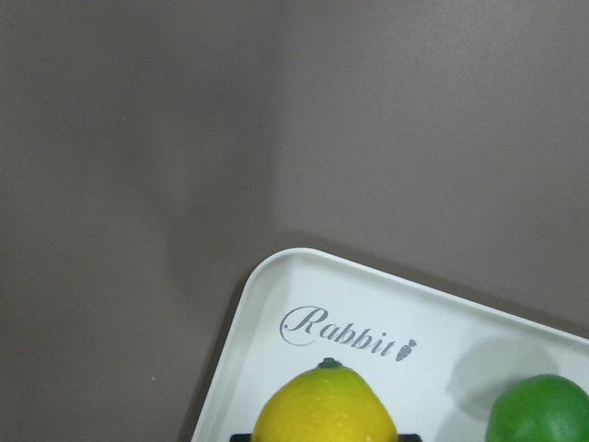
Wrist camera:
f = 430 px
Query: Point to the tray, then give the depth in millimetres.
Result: (369,304), 272 millimeters
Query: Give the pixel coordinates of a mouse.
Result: I can't spot any mouse.
